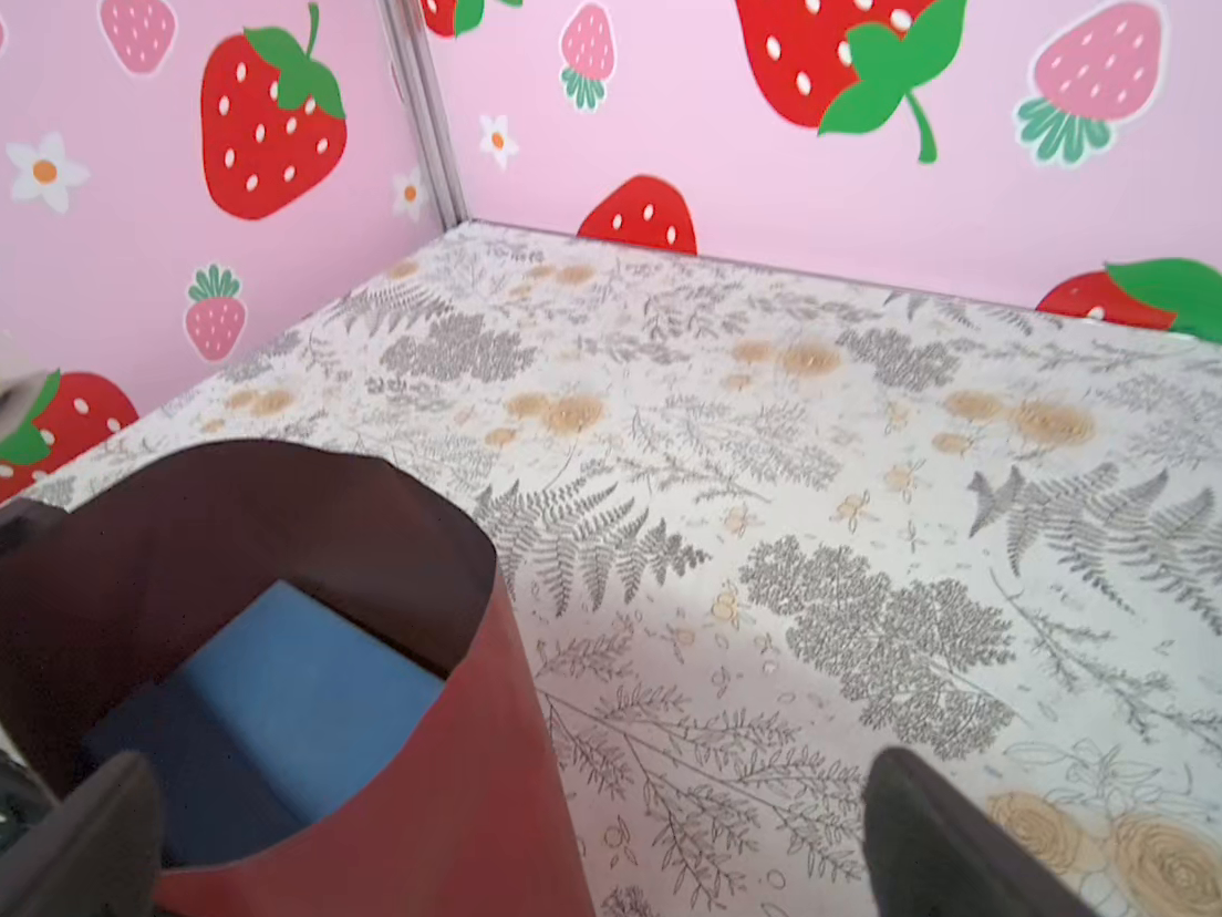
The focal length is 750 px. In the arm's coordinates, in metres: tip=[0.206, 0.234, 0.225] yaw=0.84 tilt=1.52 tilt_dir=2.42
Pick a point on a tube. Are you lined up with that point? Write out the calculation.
Tube: at (451, 831)
Going straight down, the gripper lands: below the picture
Offset right in the picture: about -0.024 m
Offset up in the picture: about 0.034 m
Picture right, in the arm's axes = (cos(yaw), sin(yaw)) = (cos(0.84), sin(0.84)) = (0.667, 0.745)
Picture up, in the arm's axes = (-sin(yaw), cos(yaw)) = (-0.745, 0.667)
Move = offset right * picture right + offset up * picture up = -0.024 * (0.667, 0.745) + 0.034 * (-0.745, 0.667) = (-0.041, 0.005) m
New position = tip + move = (0.206, 0.234) + (-0.041, 0.005) = (0.165, 0.239) m
Distance to move = sqrt((-0.041)^2 + 0.005^2) = 0.041 m
Lined up (within 0.02 m)? 0.041 >= 0.02, so no
